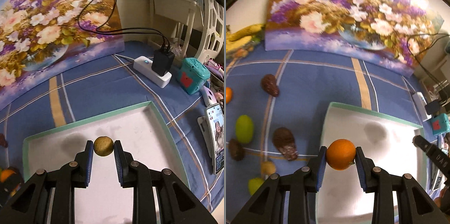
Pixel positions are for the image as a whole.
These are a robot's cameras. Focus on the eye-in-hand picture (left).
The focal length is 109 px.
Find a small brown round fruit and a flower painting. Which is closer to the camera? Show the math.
Small brown round fruit: at (103, 146), depth ≈ 11.4 cm
Flower painting: at (32, 44), depth ≈ 22.3 cm
Compare the depths: 11.4 < 22.3
Closer: small brown round fruit
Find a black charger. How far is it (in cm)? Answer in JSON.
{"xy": [158, 68], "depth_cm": 23.2}
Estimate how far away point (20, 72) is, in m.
0.26
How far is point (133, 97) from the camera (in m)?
0.25
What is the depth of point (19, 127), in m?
0.24
